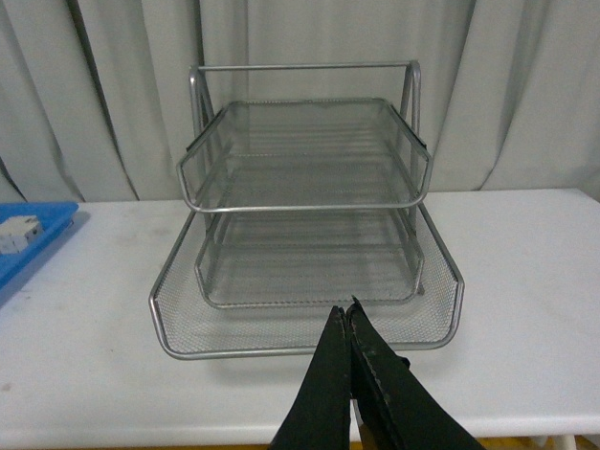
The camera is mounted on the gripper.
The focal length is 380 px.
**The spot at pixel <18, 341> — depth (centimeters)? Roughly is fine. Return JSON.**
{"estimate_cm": 44}

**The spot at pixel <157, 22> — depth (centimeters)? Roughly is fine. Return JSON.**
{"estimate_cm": 55}

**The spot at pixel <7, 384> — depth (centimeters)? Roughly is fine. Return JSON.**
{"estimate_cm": 39}

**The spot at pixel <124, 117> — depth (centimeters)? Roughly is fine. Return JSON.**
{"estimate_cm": 63}

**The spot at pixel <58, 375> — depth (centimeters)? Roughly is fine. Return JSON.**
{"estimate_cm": 40}

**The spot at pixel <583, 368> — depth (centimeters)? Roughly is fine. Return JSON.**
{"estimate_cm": 39}

